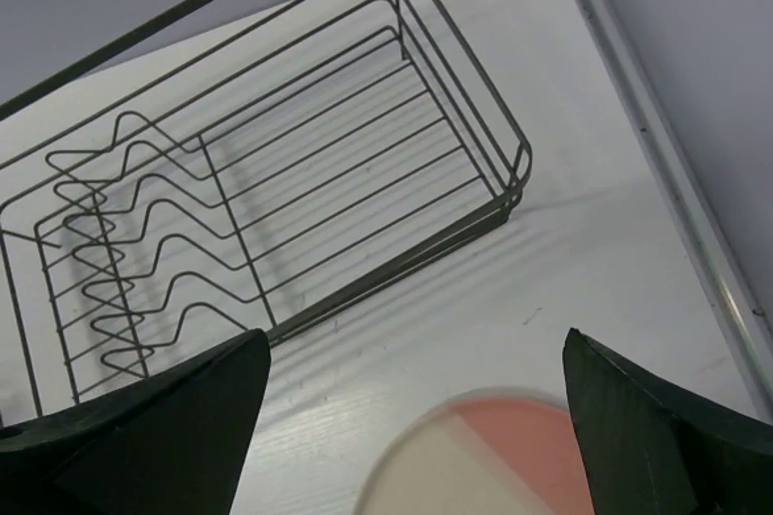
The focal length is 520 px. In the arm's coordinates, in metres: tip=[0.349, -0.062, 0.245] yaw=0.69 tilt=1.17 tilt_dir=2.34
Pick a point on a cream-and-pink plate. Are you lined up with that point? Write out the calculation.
Cream-and-pink plate: at (476, 506)
Going straight down, the gripper lands at: (486, 397)
Error right in the picture ≈ -0.009 m
Error up in the picture ≈ -0.072 m
Picture right, in the arm's axes = (cos(yaw), sin(yaw)) = (cos(0.69), sin(0.69)) = (0.771, 0.637)
Picture up, in the arm's axes = (-sin(yaw), cos(yaw)) = (-0.637, 0.771)
Move = error right × picture right + error up × picture up = -0.009 × (0.771, 0.637) + (-0.072) × (-0.637, 0.771) = (0.039, -0.061) m
Goal = tip + move = (0.349, -0.062) + (0.039, -0.061) = (0.388, -0.123) m
Length of the move = √(0.039² + (-0.061)²) = 0.072 m
Lined up (within 0.02 m)? 0.072 ≥ 0.02, so no
